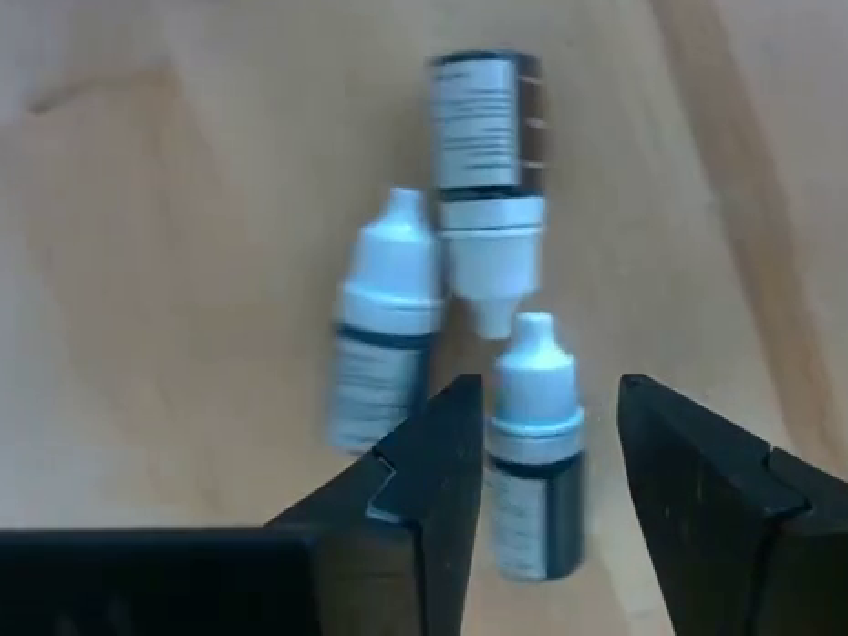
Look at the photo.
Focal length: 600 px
If a tool must reach the small dark bottle seen at x=537, y=425 from the side facing the white cap seen at x=391, y=292, is that left or right, from the camera's view? -> Left.
To get the small dark bottle seen at x=537, y=425 sliding away from the white cap seen at x=391, y=292, which side of it do I hit, left or right, camera view? -> Left.
If y grows downward from the top of the photo, does the small dark bottle seen at x=537, y=425 have a smaller y than the white cap seen at x=391, y=292? -> No.
